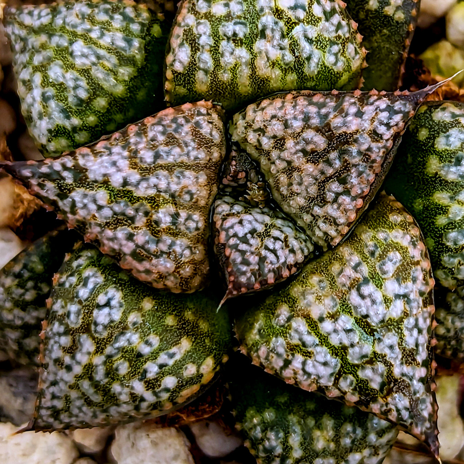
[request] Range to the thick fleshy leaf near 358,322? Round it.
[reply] 7 cm from the camera.
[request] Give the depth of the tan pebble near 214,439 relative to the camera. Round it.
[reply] Close to 8 cm.
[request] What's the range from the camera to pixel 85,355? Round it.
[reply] It's about 7 cm away.
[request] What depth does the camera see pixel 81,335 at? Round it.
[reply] Approximately 7 cm.
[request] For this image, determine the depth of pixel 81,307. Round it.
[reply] I'd say 7 cm.
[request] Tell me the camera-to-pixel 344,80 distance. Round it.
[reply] 7 cm, roughly.
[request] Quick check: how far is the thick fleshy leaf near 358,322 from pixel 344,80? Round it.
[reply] About 2 cm apart.
